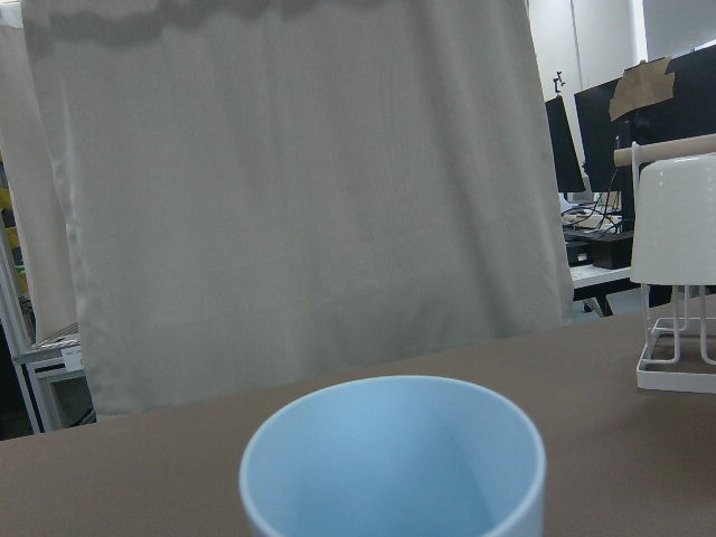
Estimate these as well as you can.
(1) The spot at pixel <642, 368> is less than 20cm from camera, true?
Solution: Nope.
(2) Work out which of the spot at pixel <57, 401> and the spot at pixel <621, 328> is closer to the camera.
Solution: spot at pixel <621, 328>
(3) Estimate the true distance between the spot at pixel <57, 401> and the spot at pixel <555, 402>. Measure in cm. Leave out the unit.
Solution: 108.8
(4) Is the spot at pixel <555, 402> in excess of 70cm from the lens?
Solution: Nope.
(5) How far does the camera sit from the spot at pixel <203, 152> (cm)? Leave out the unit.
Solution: 105.4
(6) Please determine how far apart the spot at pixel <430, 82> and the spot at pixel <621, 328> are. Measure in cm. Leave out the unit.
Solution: 73.9
